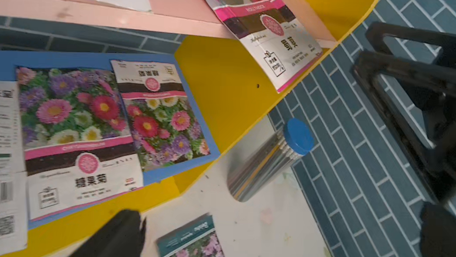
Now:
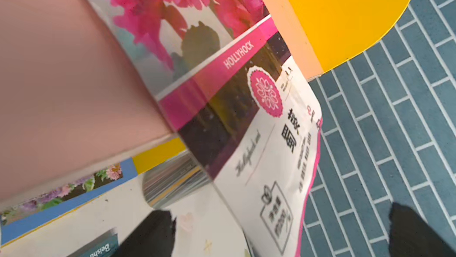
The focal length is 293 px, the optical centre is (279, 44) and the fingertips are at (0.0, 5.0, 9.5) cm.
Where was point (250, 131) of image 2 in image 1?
[259, 32]
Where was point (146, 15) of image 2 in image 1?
out of view
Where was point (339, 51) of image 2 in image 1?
[345, 24]
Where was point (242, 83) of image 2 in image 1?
[256, 18]
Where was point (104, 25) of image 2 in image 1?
out of view
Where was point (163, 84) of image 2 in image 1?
[215, 5]
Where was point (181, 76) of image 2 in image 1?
[222, 5]
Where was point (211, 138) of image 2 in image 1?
[237, 27]
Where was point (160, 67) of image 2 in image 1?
[214, 0]
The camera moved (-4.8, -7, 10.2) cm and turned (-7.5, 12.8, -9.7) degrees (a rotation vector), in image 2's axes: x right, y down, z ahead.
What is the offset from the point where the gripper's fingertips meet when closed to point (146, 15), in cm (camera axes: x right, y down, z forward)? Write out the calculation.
Match in image 1: out of view, so can't triangulate
Depth ~ 9.2 cm
Right of the camera = (x - centre x) * depth / focal length = (146 - 279) * 9.2 / 293 = -4.2 cm
Down from the camera = (y - centre y) * depth / focal length = (15 - 44) * 9.2 / 293 = -0.9 cm
From the fingertips = (right, down, depth) - fingertips = (-4.2, -0.9, 9.2) - (0.0, 5.0, 9.5) = (-4.2, -5.9, -0.3) cm
If I closed now, would that point be between the fingertips? no
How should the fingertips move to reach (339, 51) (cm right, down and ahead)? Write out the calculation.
Match in image 1: (345, 24)
Lens distortion: small
Without the rotation = (345, 24) rotated by (7.5, -12.8, 9.7) degrees = (285, -8)
Parallax in y = -8 - 51 = -59 px
Pixels from centre = -8 - 44 = -52 px
Depth = (focal length * move down - pixels from centre * move ahead) / parallax = (293 * (-7) - (-52) * 10.2) / (-59) = (-2051 - (-530.4)) / (-59) = -1520.6 / (-59) = 25.8 cm
Right of the camera = (x - centre x) * depth / focal length = (339 - 279) * 25.8 / 293 = 5.3 cm
Down from the camera = (y - centre y) * depth / focal length = (51 - 44) * 25.8 / 293 = 0.6 cm
From the fingertips = (right, down, depth) - fingertips = (5.3, 0.6, 25.8) - (0.0, 5.0, 9.5) = (5.3, -4.4, 16.3) cm
If I closed now, would that point be between the fingertips? no
